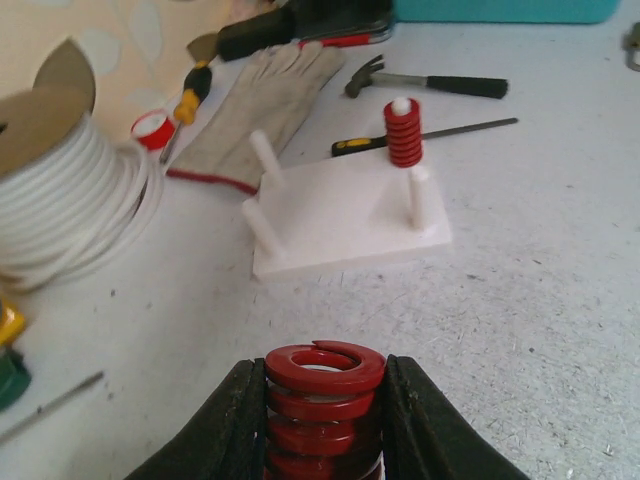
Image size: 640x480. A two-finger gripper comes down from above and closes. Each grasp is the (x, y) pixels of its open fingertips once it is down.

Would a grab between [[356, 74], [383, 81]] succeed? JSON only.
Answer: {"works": true}

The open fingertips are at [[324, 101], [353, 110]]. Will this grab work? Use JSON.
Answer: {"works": false, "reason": "misses"}

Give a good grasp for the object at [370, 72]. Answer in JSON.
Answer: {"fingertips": [[353, 69], [390, 79]]}

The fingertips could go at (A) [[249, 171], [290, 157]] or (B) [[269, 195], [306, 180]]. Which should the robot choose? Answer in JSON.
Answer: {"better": "A", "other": "misses"}

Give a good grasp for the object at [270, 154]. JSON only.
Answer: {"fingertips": [[253, 172], [287, 157]]}

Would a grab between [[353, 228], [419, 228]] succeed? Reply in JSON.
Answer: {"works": false, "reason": "misses"}

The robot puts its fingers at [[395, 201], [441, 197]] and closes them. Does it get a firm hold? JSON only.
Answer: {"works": true}

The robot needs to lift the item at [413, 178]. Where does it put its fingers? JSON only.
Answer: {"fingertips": [[394, 204], [443, 201]]}

